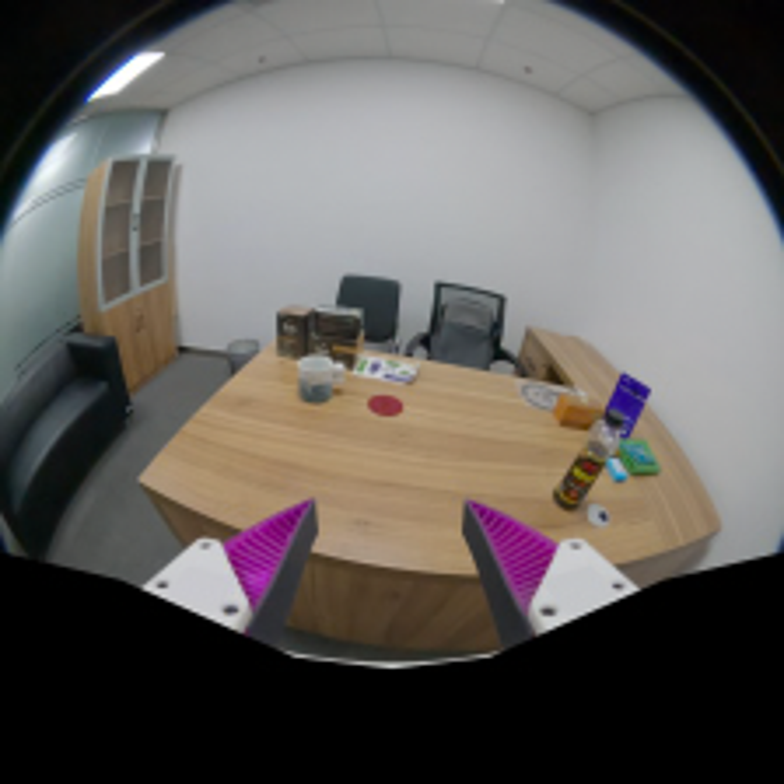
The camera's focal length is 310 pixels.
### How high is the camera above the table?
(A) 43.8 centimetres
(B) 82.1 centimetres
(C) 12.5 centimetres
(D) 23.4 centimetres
(A)

